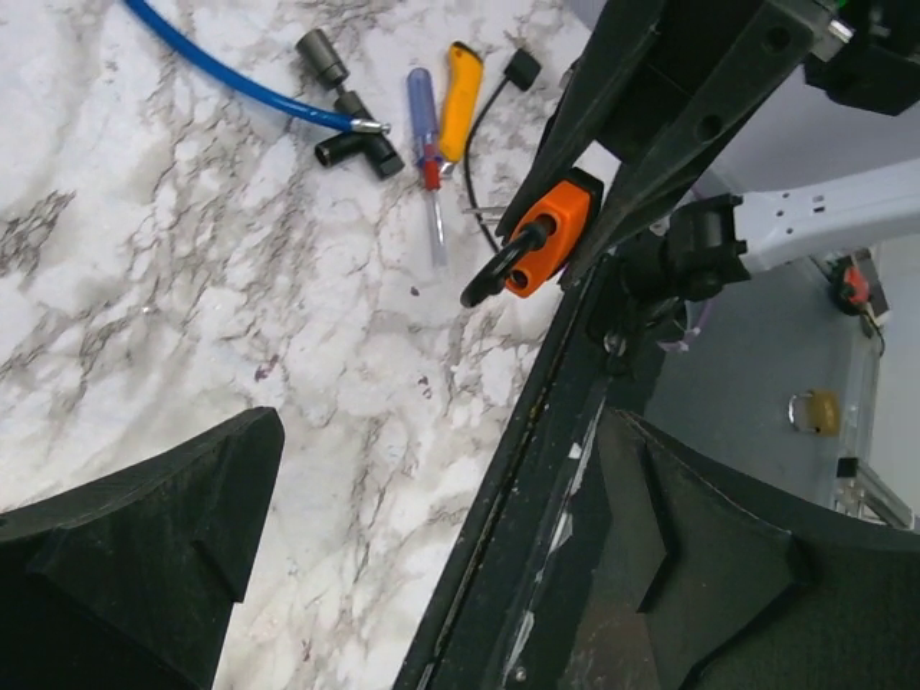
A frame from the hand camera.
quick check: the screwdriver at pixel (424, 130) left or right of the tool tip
Pretty sure it's left.
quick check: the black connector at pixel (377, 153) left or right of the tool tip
Pretty sure it's left.
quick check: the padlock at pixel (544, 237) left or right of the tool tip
Pretty sure it's right.
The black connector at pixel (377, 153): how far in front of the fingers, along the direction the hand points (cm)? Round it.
That'd be 36 cm.
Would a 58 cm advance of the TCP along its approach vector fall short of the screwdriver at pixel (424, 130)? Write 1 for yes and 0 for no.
0
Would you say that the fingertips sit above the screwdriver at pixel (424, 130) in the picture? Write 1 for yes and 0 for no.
0.
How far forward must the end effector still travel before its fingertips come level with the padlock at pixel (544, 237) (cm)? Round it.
About 8 cm, forward only.
